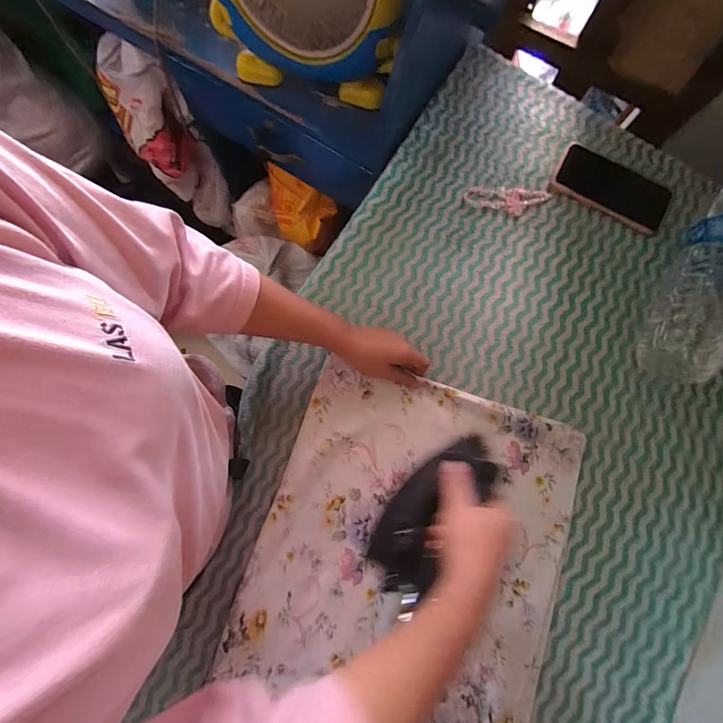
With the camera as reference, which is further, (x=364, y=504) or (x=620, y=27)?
(x=620, y=27)

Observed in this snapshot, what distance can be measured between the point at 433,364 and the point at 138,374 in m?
0.350

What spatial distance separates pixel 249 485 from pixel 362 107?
0.574 metres

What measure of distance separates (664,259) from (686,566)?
0.396 m

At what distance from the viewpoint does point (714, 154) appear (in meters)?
0.671

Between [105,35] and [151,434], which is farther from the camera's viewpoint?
[105,35]

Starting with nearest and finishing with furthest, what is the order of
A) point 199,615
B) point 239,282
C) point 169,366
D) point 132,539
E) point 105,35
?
point 132,539 → point 169,366 → point 239,282 → point 199,615 → point 105,35

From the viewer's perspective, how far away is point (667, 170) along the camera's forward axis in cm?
51.9

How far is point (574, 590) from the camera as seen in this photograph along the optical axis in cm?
41.2

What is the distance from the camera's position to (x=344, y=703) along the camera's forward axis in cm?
24.4

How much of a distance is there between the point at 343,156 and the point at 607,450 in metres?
0.557

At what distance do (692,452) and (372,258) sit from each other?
479 mm

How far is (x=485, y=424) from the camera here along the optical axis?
0.450 meters

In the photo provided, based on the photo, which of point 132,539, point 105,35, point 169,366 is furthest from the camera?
point 105,35

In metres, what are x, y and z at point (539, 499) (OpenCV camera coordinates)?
(0.220, 0.170, 0.433)

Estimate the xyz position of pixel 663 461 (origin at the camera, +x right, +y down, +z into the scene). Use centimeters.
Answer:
(37.7, 12.5, 43.9)

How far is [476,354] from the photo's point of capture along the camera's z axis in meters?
0.471

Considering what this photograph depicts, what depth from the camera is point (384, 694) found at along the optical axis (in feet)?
0.797

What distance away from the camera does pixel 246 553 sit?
418mm

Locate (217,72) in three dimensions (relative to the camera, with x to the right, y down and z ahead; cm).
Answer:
(-21.9, -43.9, 53.4)

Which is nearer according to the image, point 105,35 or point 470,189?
point 470,189

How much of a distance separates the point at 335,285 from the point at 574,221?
1.172 ft

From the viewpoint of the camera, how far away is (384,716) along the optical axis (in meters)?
0.235
